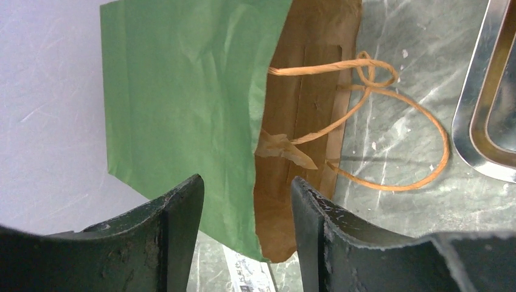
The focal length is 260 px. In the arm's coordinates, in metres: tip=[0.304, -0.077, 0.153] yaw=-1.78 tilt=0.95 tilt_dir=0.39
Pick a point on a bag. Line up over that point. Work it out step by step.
Bag: pixel (196, 100)
Spot straight below the gripper: (341, 149)
Offset right in the picture ~ -0.084 m
Offset up in the picture ~ 0.046 m
Picture right, in the arm's axes = (cos(yaw), sin(yaw)) = (cos(-1.78), sin(-1.78)) = (-0.208, -0.978)
Picture up, in the arm's axes = (-sin(yaw), cos(yaw)) = (0.978, -0.208)
Move = offset right * picture right + offset up * picture up = -0.084 * (-0.208, -0.978) + 0.046 * (0.978, -0.208) = (0.062, 0.073) m
Target = tip + move = (0.304, -0.077) + (0.062, 0.073) = (0.366, -0.004) m
Distance to move = sqrt(0.062**2 + 0.073**2) = 0.096 m
Lined up before moving (within 0.02 m)? 0.096 >= 0.02, so no
